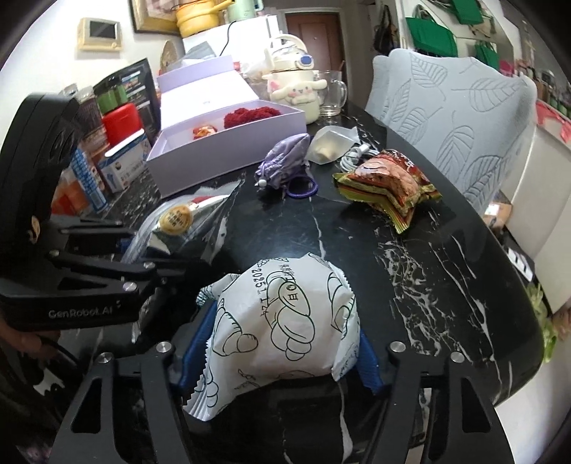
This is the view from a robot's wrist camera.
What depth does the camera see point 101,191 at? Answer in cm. 31
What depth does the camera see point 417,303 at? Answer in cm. 12
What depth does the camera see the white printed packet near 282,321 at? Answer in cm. 9
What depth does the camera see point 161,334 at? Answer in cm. 13
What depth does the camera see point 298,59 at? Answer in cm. 28
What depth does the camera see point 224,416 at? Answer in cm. 9
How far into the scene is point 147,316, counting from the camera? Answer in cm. 13
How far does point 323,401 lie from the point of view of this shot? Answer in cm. 9
